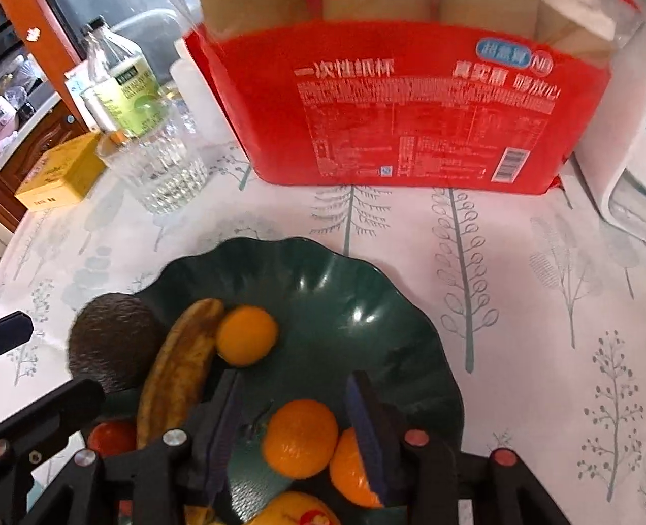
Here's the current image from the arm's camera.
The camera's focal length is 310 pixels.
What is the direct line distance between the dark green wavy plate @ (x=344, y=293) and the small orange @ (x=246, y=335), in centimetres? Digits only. 6.3
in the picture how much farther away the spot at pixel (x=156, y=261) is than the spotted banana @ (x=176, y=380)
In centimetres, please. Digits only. 9.2
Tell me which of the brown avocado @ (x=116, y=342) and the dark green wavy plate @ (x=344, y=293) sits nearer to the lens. brown avocado
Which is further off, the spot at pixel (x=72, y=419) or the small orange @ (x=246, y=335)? small orange @ (x=246, y=335)
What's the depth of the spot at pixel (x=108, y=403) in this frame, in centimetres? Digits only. 15.8
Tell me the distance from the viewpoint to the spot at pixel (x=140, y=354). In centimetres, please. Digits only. 14.8
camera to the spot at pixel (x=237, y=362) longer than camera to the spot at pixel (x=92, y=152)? no
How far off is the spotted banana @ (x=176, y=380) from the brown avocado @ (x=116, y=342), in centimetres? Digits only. 4.1
